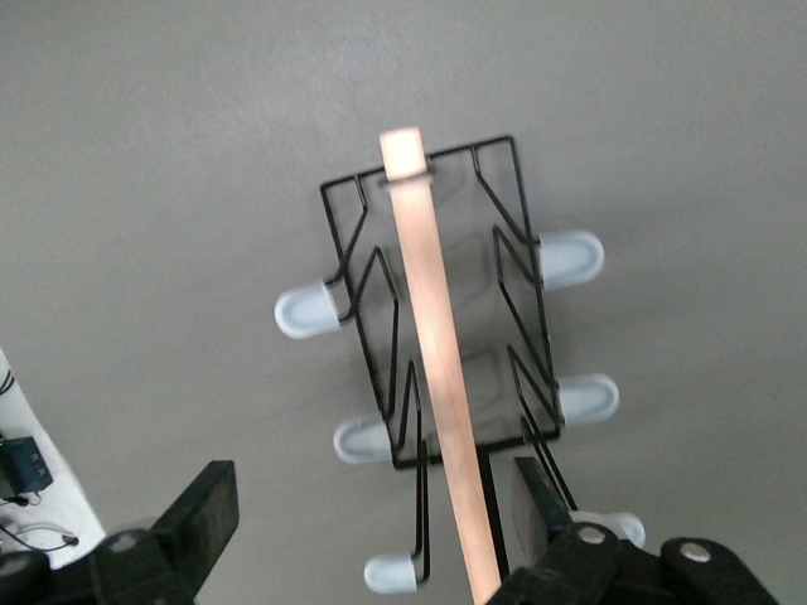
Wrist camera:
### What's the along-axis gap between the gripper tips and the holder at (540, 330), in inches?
8

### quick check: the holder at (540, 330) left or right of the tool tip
right

